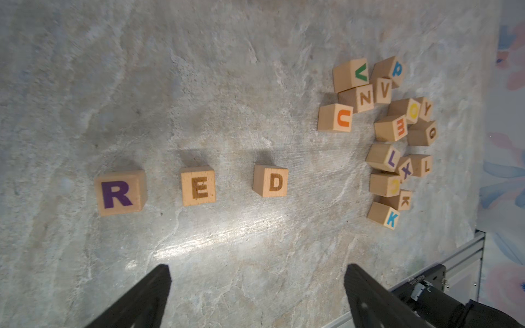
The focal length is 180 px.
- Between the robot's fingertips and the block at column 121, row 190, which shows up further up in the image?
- In the image, the block at column 121, row 190 appears further up.
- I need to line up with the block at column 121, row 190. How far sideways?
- From here, 0.11 m to the left.
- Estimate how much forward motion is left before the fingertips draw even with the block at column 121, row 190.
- Something like 0.06 m.
